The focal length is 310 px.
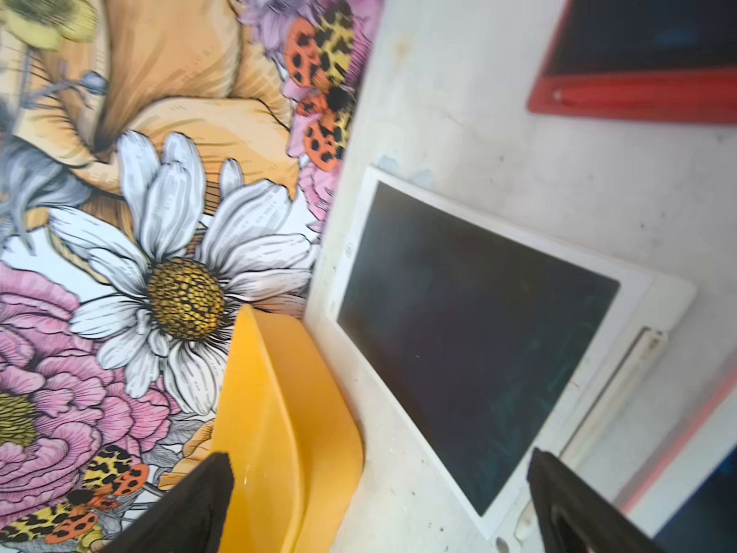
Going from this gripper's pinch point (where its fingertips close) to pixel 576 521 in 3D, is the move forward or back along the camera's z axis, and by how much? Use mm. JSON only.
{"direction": "back", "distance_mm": 26}

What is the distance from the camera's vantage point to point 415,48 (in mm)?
261

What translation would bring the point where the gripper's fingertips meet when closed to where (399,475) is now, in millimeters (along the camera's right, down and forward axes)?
(20, 88, 138)

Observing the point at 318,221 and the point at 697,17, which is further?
the point at 318,221

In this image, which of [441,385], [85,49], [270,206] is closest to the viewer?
[441,385]

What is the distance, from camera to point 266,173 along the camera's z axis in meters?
0.361

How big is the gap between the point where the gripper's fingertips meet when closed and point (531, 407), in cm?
10.1

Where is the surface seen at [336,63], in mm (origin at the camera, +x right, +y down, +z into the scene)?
(-34, -219, 353)

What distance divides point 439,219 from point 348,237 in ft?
0.394

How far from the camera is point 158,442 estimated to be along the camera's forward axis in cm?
42.0

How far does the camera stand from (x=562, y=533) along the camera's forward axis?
7.6 centimetres

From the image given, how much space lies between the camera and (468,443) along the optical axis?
0.594ft

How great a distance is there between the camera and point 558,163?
15.6cm

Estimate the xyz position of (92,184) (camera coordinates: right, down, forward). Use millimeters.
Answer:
(-250, -78, 296)

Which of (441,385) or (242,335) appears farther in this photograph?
(242,335)

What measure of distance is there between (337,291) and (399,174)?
0.421 feet

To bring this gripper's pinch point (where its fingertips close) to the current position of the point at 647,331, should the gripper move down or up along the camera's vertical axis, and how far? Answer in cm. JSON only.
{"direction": "up", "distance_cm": 3.3}

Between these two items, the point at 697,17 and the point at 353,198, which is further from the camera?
the point at 353,198

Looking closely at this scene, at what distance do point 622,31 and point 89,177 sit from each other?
0.397 meters

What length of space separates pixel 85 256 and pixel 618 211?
42.4 cm

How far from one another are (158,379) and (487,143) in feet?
1.418

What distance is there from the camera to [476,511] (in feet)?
0.569

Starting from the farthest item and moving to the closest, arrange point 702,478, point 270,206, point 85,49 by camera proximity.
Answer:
point 270,206, point 85,49, point 702,478

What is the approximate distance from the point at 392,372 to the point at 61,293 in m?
0.331

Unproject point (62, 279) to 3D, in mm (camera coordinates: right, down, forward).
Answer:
(-294, 3, 311)

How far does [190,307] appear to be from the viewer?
1.228 ft

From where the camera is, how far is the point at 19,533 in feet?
1.238
